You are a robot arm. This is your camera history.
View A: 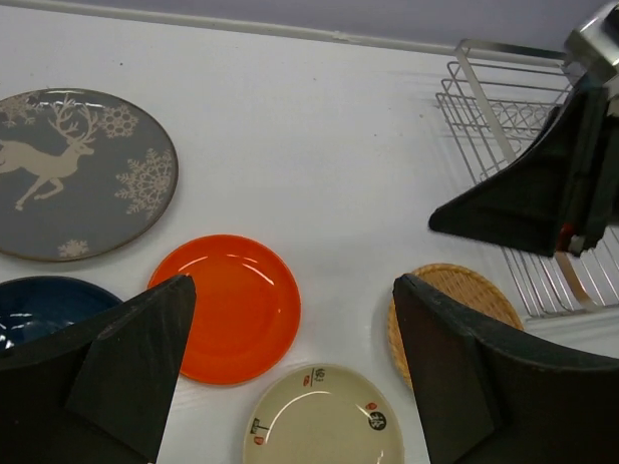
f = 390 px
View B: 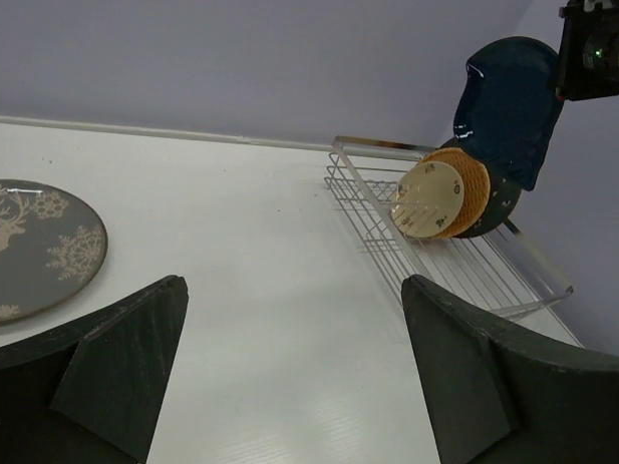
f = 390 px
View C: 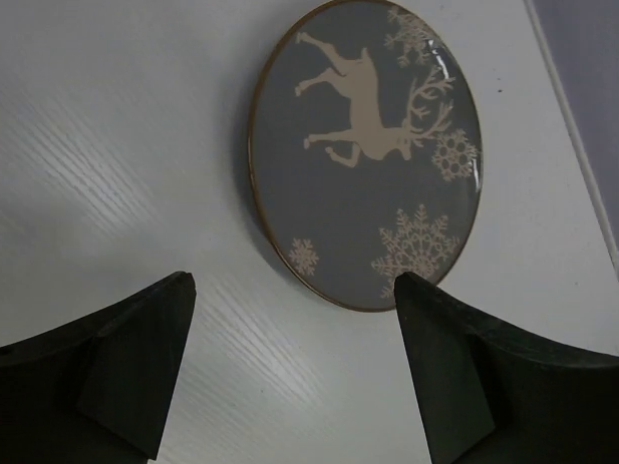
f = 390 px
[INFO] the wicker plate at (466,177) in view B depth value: 725 mm
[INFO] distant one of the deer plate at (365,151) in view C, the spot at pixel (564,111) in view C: the spot at pixel (564,111) in view C
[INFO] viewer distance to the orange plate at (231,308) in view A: 392 mm
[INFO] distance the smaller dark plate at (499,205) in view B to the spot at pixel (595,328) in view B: 334 mm
